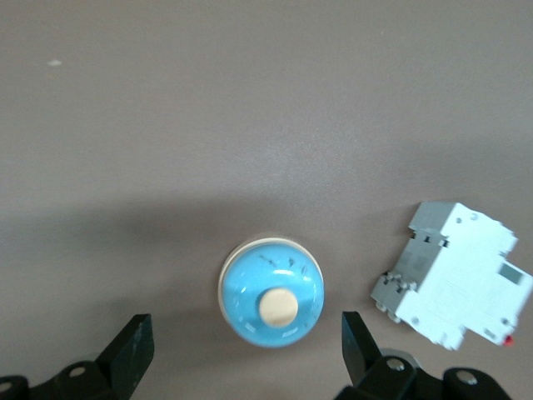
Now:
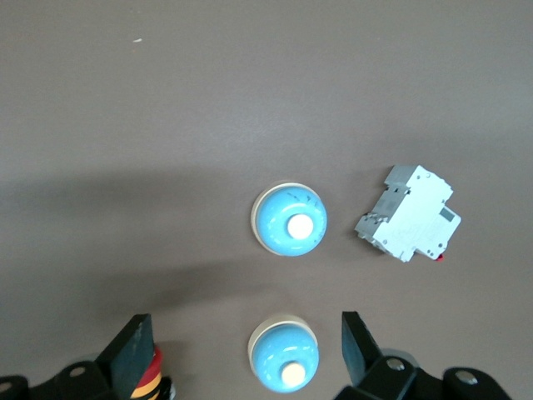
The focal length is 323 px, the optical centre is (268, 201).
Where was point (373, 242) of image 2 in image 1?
[397, 321]
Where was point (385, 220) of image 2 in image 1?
[412, 287]
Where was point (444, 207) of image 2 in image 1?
[504, 263]
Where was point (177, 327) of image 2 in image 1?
out of view
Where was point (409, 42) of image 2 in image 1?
[426, 33]
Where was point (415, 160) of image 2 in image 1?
[451, 193]
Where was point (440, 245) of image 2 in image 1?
[504, 321]
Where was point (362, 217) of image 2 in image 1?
[381, 279]
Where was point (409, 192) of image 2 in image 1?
[446, 244]
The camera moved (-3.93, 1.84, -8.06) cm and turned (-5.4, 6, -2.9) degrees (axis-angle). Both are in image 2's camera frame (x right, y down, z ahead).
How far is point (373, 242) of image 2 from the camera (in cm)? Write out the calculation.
Same point in image 1: (397, 321)
Lens distortion: small
Corrected for the turn = (397, 321) rotated by (5.4, -6, 2.9) degrees = (351, 289)
Disparity in y = 289 − 242 = 47 px
Pixels from centre = 289 − 201 = 88 px
Depth = (focal length × move down − pixels from centre × move ahead) / disparity = (323 × 1.84 − 88 × (-8.06)) / 47 = (594.32 − (-709.28)) / 47 = 1303.6 / 47 = 27.7 cm
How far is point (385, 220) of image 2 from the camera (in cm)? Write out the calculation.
Same point in image 1: (412, 287)
Lens distortion: small
Corrected for the turn = (412, 287) rotated by (5.4, -6, 2.9) degrees = (367, 258)
Disparity in y = 258 − 220 = 38 px
Pixels from centre = 258 − 201 = 57 px
Depth = (focal length × move down − pixels from centre × move ahead) / disparity = (323 × 1.84 − 57 × (-8.06)) / 38 = (594.32 − (-459.42)) / 38 = 1053.74 / 38 = 27.7 cm
